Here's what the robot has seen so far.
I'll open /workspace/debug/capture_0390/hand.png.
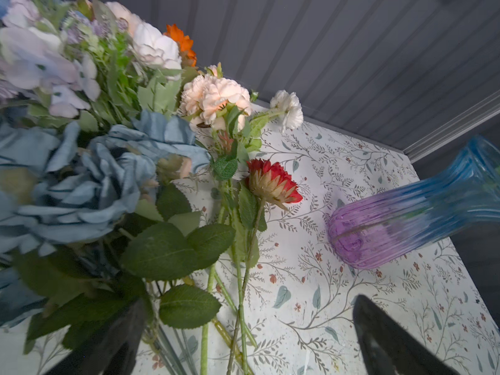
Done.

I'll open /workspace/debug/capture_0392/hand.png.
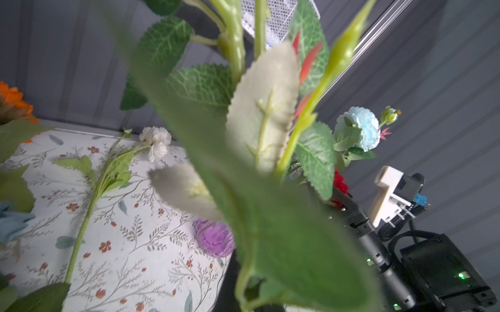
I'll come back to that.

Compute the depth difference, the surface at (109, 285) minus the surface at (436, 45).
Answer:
-29.3cm
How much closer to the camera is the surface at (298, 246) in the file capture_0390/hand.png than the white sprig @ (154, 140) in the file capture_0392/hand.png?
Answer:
7.1cm
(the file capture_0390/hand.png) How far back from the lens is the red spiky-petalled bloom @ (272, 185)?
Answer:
29.4cm
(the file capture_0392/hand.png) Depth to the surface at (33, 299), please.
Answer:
16.0cm
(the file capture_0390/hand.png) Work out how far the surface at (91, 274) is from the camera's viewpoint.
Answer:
15.9cm
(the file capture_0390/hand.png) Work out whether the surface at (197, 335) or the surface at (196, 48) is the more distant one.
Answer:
the surface at (196, 48)
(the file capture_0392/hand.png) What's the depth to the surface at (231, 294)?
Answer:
6.5cm
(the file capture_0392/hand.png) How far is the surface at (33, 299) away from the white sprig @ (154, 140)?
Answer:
29.3cm
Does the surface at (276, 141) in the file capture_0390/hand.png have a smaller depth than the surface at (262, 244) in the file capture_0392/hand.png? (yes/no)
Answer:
no
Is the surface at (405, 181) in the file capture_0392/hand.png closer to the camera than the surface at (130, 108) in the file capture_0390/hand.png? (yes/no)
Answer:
no
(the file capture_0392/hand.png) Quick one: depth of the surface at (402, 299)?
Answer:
24.5cm
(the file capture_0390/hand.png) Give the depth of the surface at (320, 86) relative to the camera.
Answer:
49.1cm
